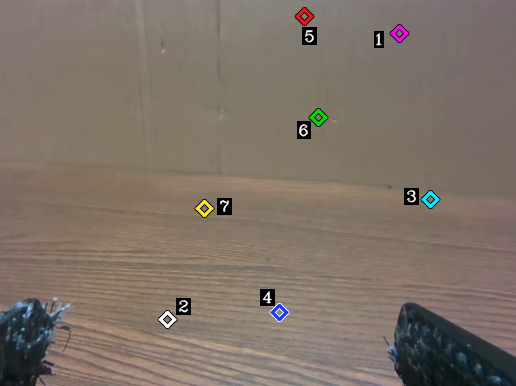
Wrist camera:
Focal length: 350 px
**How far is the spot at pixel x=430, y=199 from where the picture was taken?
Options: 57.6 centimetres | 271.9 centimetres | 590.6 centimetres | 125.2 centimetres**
57.6 centimetres

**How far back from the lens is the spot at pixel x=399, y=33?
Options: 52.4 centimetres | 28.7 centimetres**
52.4 centimetres

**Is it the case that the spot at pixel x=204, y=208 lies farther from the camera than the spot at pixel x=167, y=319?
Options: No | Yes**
Yes

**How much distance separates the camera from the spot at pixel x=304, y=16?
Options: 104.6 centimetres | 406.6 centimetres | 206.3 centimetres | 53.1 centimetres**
53.1 centimetres

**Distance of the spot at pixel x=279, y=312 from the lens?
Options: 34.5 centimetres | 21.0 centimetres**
34.5 centimetres

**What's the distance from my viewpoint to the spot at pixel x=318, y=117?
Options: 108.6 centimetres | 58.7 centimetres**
58.7 centimetres

